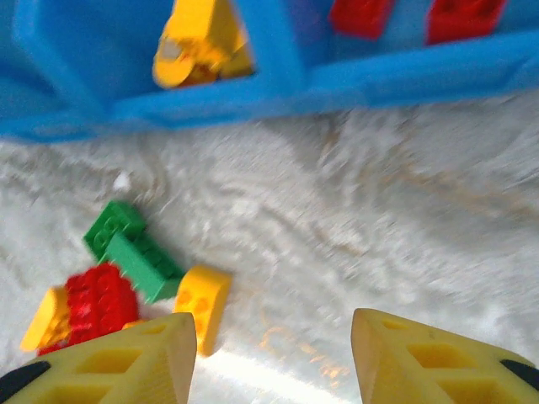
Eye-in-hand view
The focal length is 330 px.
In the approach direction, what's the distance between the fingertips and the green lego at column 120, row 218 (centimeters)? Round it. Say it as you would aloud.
eighteen centimetres

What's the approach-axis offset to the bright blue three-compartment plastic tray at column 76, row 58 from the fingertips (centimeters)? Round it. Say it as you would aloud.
seventeen centimetres

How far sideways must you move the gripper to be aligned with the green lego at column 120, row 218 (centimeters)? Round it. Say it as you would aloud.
left thirteen centimetres

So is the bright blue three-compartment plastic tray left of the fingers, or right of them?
left

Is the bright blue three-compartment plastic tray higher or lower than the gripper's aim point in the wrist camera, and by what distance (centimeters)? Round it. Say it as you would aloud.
up seven centimetres

